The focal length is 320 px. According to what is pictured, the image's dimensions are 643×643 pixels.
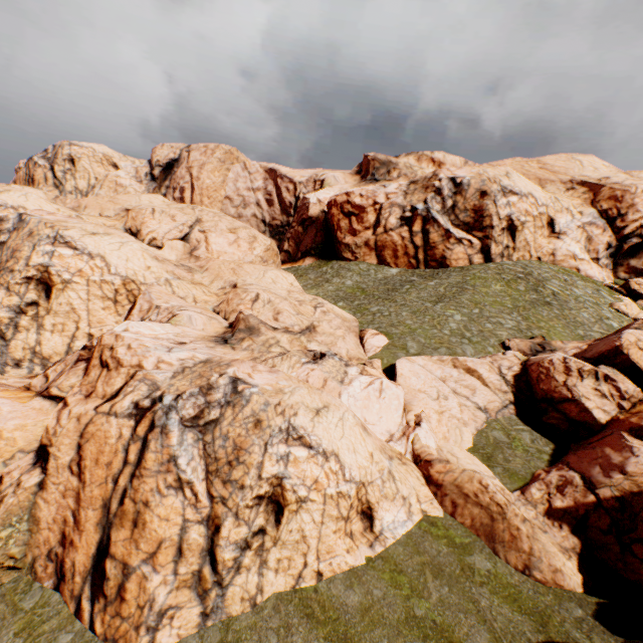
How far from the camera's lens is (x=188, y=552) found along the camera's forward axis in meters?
11.6

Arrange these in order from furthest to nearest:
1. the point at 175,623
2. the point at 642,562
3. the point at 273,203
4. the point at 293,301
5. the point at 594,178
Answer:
the point at 273,203 > the point at 594,178 > the point at 293,301 > the point at 642,562 > the point at 175,623

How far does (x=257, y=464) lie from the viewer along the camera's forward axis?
40.8 ft

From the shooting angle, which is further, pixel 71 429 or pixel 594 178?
pixel 594 178

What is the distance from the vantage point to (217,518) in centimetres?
1171

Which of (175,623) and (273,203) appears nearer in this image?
(175,623)

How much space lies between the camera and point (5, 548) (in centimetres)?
1307

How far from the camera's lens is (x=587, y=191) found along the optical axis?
175 feet

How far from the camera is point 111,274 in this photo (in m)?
27.3

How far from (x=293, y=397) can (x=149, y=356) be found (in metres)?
7.65

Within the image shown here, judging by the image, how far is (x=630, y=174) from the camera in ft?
179

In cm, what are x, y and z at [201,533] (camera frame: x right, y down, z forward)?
(-436, 772, 1169)

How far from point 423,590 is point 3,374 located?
102 feet

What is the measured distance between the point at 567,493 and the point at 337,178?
2600 inches

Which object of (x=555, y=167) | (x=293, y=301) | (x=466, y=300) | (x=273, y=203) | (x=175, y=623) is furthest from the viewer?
(x=273, y=203)

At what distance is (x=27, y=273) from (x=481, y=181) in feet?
172

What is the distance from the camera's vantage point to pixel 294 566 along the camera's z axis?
12523 millimetres

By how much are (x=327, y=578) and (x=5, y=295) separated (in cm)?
2953

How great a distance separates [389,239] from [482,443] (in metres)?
35.1

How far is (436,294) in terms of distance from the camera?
125 feet

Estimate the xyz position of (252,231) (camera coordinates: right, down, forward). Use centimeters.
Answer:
(-1017, -1329, 4750)

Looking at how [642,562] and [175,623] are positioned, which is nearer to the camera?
[175,623]

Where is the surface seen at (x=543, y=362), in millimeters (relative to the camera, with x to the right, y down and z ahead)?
(15569, 2860, 22594)
